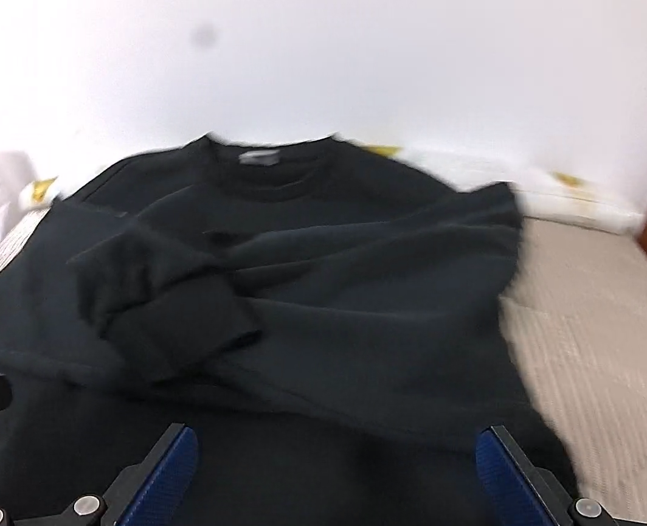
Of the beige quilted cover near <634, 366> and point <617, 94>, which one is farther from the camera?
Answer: point <617, 94>
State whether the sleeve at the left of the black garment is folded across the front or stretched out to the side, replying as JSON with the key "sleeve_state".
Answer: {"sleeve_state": "folded across the front"}
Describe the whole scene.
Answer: A black long-sleeved top lies on a beige ribbed surface, with one sleeve folded across its front. Behind it are a rolled or bundled white item with yellowish patches and a plain white wall. Two gripper fingers with blue pads reach in from the bottom of the view.
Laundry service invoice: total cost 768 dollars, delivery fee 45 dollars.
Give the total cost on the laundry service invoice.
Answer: 768 dollars
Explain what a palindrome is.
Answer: A palindrome is a word or phrase that reads the same forwards and backwards, such as "level".
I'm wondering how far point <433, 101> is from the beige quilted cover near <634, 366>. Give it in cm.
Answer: 36.2 cm
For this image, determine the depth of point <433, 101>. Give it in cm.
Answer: 41.9 cm
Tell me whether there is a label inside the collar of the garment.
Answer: Yes, a small light-colored label is visible inside the collar.
